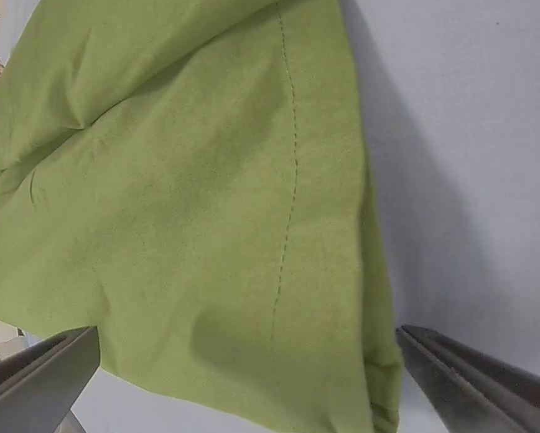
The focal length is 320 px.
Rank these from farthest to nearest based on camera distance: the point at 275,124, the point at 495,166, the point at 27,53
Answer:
the point at 27,53 > the point at 275,124 > the point at 495,166

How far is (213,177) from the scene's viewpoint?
0.104 meters

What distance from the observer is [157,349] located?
0.407ft

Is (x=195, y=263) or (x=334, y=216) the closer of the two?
(x=334, y=216)

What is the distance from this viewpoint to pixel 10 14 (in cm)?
61.4

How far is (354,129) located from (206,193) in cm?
5.2

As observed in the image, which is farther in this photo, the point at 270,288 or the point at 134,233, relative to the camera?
the point at 134,233

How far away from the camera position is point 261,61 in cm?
9.2

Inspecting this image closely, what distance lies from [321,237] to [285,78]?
4.6 cm

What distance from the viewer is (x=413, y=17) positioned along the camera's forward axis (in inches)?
2.77

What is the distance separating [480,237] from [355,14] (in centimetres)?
6.7

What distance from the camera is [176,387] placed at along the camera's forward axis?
11.7 centimetres

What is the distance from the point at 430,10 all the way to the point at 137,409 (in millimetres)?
235

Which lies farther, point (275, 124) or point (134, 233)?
point (134, 233)

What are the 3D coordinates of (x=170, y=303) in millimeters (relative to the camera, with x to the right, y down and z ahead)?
(-37, 34, 118)

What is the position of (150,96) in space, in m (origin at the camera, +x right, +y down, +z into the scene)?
(-0.052, -0.051, 0.127)

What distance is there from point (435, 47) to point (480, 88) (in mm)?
15

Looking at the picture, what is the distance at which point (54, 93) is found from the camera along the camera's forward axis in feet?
0.537

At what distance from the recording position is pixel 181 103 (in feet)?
0.353

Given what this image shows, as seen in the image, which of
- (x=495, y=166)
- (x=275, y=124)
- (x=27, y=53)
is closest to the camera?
(x=495, y=166)

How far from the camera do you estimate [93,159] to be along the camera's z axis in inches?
5.99

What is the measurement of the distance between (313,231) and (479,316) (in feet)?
0.149

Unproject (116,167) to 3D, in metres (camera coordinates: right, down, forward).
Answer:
(-0.068, -0.021, 0.132)
